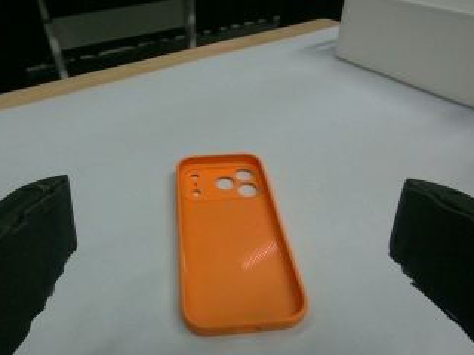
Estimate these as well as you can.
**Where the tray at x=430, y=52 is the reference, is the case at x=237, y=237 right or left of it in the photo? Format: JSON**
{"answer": "left"}

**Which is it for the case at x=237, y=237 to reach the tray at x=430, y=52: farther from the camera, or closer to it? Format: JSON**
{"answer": "farther"}

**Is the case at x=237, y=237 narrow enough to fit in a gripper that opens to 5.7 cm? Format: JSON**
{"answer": false}

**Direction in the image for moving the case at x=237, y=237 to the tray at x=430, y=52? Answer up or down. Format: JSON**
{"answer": "up"}

